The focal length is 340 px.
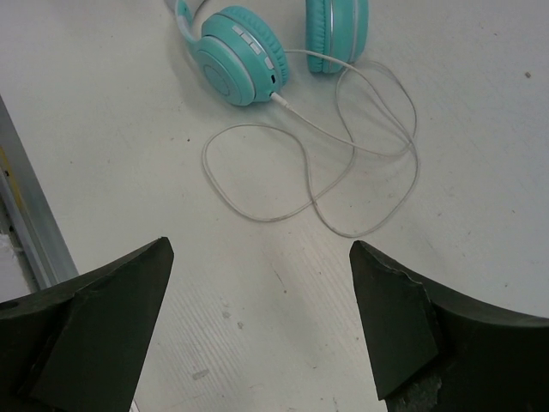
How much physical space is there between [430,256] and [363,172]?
9.7cm

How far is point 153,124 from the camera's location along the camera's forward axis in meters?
0.340

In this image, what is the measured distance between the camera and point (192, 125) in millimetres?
338

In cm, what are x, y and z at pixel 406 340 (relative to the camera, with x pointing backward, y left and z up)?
(-8.9, -3.5, -3.5)

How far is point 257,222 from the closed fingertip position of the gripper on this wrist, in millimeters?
164

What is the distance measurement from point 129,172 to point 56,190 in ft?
0.243

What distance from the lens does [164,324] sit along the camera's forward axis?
0.961 feet

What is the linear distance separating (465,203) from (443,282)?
3.04 inches

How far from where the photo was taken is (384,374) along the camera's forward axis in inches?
4.21

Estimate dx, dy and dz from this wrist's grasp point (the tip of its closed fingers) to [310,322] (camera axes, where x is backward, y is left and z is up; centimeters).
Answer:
(-14.1, -3.8, -8.0)

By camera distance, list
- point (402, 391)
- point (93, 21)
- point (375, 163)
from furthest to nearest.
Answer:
point (93, 21)
point (375, 163)
point (402, 391)

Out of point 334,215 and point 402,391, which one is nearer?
point 402,391

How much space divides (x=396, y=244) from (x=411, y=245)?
13 mm

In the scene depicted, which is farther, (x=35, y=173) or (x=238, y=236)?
(x=35, y=173)

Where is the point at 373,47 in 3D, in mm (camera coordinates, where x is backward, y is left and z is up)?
(-353, -105, 173)

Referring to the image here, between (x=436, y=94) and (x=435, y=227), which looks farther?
(x=436, y=94)

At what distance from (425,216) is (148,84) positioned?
1.008ft

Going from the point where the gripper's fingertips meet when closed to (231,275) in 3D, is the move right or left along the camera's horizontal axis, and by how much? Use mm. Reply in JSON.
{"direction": "left", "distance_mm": 33}

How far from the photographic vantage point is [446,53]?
349mm

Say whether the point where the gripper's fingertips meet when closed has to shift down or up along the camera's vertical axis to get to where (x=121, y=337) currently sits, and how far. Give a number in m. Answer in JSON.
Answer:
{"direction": "down", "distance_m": 0.022}

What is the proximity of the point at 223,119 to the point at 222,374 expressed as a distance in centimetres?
23.7

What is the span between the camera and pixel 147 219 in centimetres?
31.6

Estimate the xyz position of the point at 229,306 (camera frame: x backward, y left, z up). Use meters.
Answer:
(-0.295, 0.040, -0.084)

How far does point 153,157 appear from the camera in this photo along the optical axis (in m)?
0.331

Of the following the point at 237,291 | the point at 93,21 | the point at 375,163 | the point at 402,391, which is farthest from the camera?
the point at 93,21

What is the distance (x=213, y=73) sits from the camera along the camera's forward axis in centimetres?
30.4

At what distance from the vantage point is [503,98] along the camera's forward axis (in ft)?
1.100
